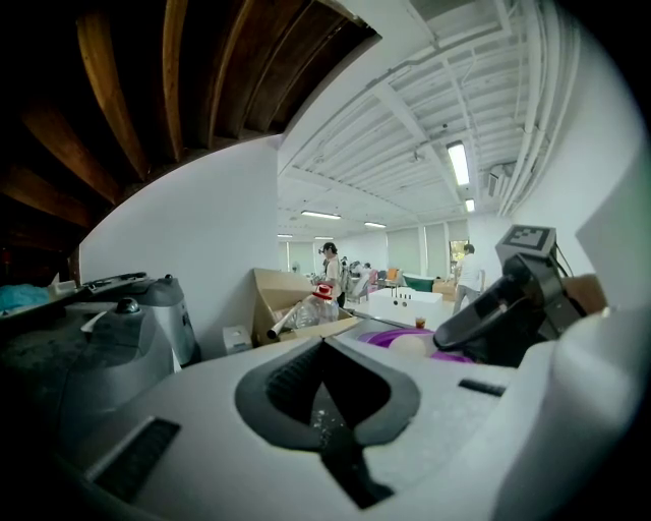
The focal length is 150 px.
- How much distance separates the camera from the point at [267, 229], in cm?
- 136.9 centimetres
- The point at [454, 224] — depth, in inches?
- 164.6 inches
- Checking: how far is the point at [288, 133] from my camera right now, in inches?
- 47.6 inches
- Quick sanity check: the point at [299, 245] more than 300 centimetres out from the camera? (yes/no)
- yes
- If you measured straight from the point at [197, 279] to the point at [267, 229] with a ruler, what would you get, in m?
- 0.726 metres
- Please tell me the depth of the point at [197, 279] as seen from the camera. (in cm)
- 97.4 centimetres
